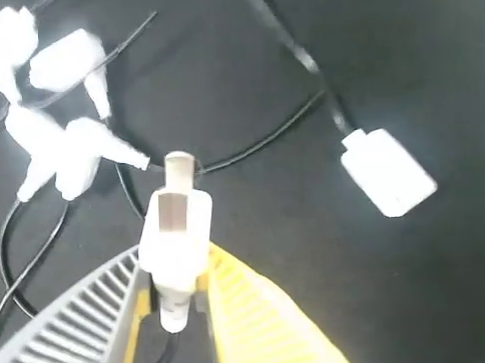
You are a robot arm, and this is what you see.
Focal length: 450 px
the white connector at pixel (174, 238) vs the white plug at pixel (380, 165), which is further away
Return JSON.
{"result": "white plug"}

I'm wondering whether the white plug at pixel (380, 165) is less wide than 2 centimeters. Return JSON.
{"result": false}

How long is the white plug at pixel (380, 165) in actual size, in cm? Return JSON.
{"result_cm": 5.6}

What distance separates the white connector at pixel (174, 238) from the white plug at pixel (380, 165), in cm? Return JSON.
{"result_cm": 20.3}

